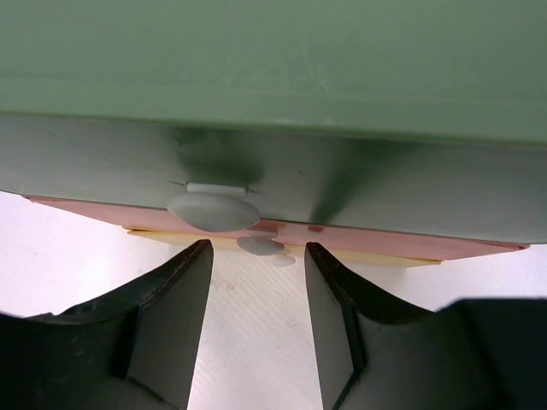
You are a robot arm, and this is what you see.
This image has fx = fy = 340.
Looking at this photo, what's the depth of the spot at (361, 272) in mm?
249 mm.
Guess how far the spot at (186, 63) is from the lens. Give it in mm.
51 mm.
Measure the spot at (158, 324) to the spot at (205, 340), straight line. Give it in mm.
183 mm.
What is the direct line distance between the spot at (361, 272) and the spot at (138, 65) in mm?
227 mm.
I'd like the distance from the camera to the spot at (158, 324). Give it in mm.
83 mm.
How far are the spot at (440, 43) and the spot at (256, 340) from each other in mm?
236 mm.
